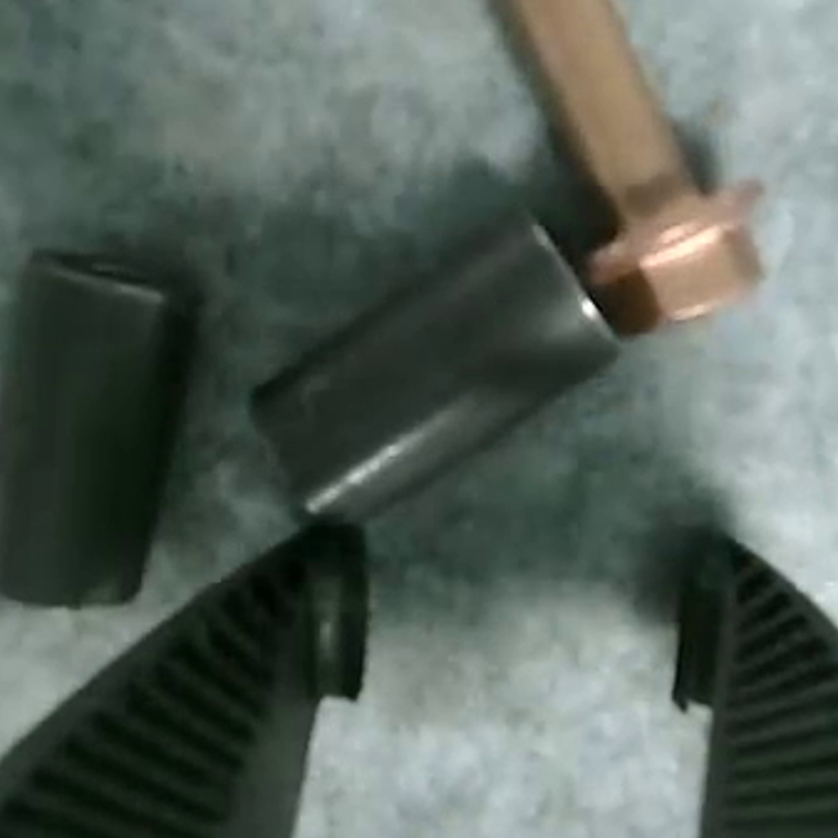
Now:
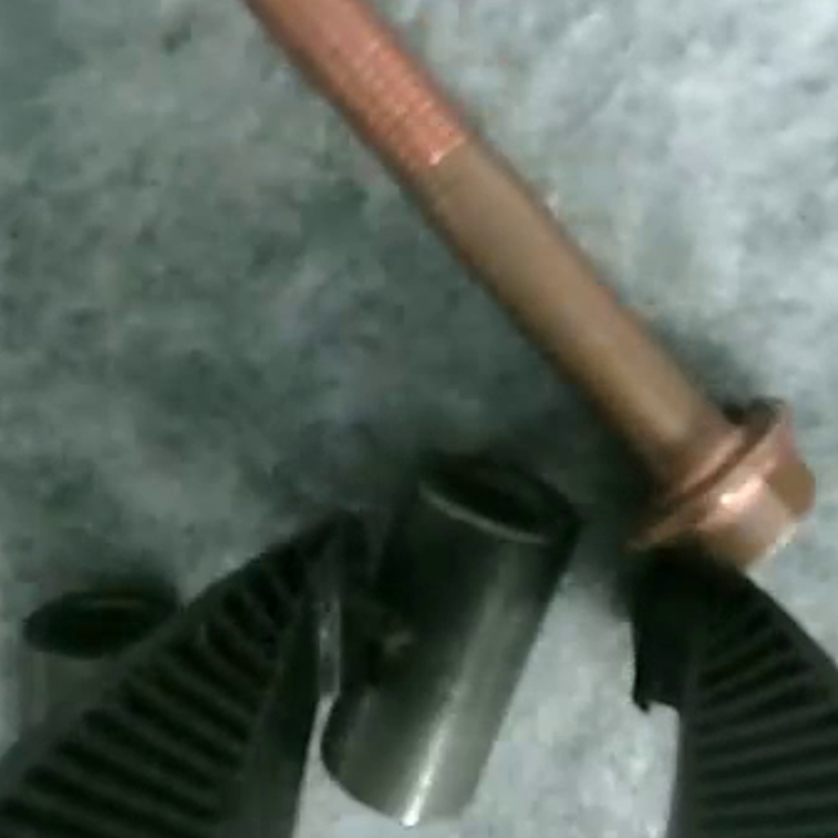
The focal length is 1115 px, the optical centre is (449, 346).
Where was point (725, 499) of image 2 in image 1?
moved
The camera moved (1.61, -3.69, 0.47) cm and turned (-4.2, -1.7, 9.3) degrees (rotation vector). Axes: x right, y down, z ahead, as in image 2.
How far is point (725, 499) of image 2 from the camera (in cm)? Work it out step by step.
In image 1: it moved, so can't triangulate
Depth by eye ≈ 11.4 cm
